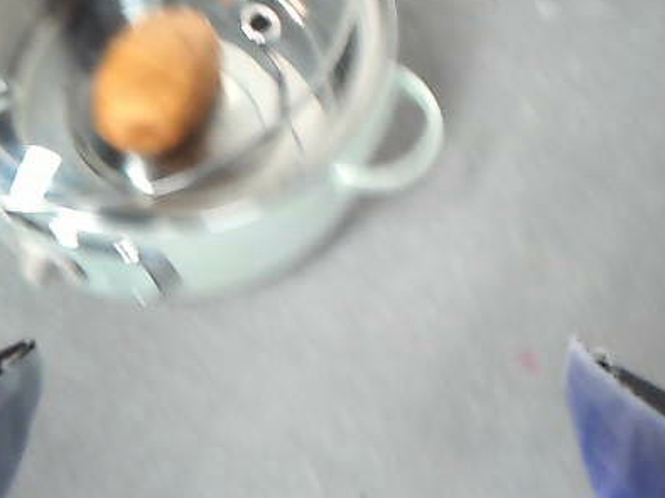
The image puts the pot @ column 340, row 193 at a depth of 411 mm.
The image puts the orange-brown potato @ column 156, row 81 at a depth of 404 mm.
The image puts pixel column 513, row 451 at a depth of 468 mm.
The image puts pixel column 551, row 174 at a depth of 526 mm.
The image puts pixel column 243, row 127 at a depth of 476 mm.
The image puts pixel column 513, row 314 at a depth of 494 mm.
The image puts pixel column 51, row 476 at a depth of 439 mm.
